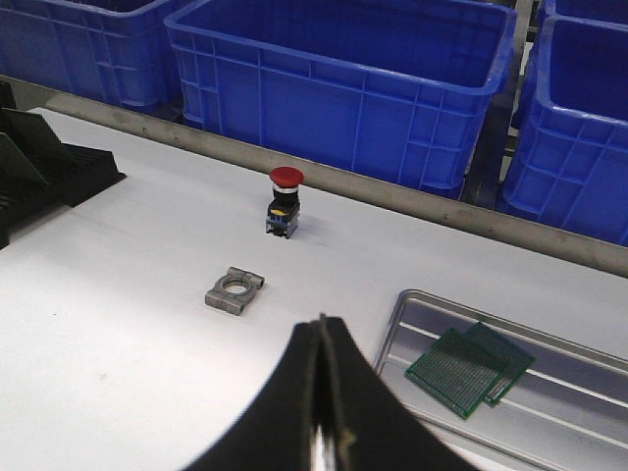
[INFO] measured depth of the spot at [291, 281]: 499 mm.
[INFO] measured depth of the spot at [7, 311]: 426 mm.
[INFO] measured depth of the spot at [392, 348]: 434 mm.
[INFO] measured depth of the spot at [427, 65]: 808 mm.
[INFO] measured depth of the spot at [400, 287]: 509 mm.
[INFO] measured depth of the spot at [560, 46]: 703 mm.
